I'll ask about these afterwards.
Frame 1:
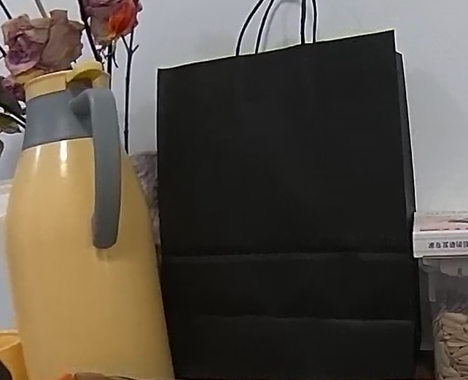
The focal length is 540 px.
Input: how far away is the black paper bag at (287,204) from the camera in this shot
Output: Close to 20.1 in.
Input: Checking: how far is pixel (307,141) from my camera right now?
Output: That's 19.8 in.
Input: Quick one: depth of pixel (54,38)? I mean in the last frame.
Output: 19.9 in, roughly.
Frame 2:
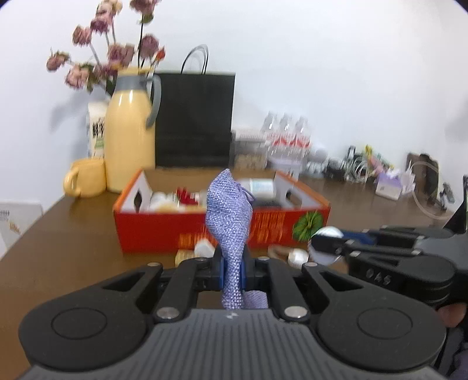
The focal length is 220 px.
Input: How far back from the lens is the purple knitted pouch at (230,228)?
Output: It's about 5.2 in away.
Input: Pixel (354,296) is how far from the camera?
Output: That's 2.4 in.
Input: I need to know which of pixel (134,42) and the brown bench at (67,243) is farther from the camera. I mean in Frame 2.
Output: Pixel (134,42), I'd say.
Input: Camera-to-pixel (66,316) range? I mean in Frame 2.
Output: Close to 1.8 in.
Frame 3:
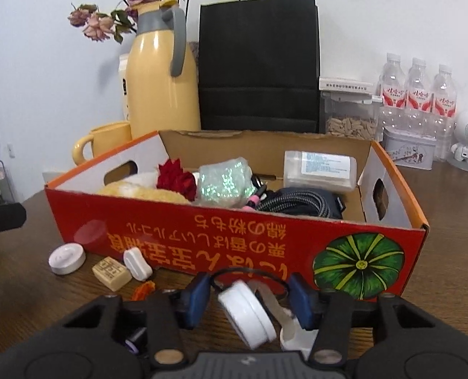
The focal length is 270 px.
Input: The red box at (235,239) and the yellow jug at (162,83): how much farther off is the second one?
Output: Around 10.4 in, I think.
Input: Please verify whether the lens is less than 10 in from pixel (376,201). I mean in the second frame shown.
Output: No.
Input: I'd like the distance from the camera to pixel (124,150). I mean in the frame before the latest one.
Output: 18.6 in from the camera.
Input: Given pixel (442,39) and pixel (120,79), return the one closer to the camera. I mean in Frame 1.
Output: Pixel (442,39) is in front.
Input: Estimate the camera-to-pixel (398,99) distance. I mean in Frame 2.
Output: Somewhere near 32.7 in.
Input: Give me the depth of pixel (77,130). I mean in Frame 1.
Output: Somewhere near 17.9 in.
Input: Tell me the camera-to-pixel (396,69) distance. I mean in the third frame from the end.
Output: Looks like 18.0 in.
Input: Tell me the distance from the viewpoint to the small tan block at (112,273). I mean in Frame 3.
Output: The depth is 7.8 in.
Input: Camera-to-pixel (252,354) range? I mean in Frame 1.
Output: Estimated at 20.6 in.
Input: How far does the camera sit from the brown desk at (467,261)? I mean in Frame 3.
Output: It's about 7.5 in away.
